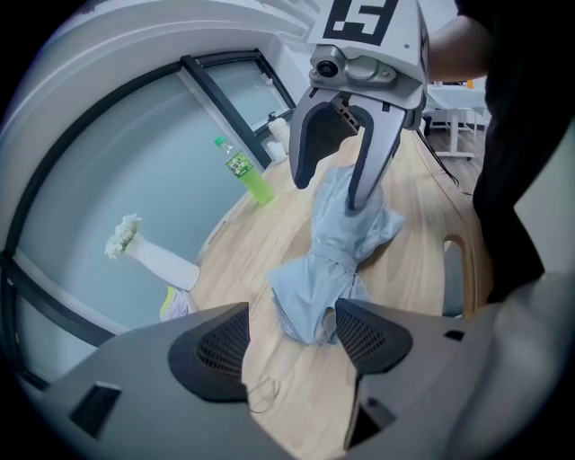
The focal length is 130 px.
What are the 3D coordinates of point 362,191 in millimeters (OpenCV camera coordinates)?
(60, -33, 101)

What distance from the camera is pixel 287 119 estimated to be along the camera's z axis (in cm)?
126.2

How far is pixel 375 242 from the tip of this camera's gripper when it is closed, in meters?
0.109

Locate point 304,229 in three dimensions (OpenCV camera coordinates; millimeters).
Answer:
(30, -4, 277)

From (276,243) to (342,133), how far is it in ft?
0.775

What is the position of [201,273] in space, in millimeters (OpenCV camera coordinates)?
(-292, 140, 392)

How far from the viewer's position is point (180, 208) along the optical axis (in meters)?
0.686

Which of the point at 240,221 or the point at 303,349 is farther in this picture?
the point at 240,221

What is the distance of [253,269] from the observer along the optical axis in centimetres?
27.9

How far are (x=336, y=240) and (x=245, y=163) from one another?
0.334 meters

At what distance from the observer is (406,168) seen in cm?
22.6

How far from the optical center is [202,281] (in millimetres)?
360

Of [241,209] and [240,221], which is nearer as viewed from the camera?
[240,221]

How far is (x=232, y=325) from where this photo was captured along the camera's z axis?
62 millimetres

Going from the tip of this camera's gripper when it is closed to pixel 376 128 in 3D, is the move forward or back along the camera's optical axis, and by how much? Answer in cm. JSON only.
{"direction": "back", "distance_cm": 3.2}

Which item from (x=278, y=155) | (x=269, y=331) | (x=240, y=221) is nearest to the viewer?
(x=269, y=331)

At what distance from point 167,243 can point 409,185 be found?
1.060 meters

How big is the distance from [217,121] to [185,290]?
1.117 meters

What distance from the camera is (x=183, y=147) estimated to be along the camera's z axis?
647 millimetres

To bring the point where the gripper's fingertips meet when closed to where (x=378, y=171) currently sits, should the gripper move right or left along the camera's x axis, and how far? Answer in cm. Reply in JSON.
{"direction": "right", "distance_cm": 6.1}

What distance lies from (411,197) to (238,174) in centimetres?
41.0

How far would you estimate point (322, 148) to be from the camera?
0.152 meters

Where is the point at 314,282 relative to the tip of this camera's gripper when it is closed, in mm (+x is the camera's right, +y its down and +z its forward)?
(18, -1, 23)

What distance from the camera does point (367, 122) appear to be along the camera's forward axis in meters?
0.082

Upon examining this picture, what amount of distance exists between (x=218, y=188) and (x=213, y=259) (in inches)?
25.94

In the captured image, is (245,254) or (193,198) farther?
(193,198)

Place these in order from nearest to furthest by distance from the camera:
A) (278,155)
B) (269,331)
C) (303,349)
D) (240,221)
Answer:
(303,349) < (269,331) < (240,221) < (278,155)
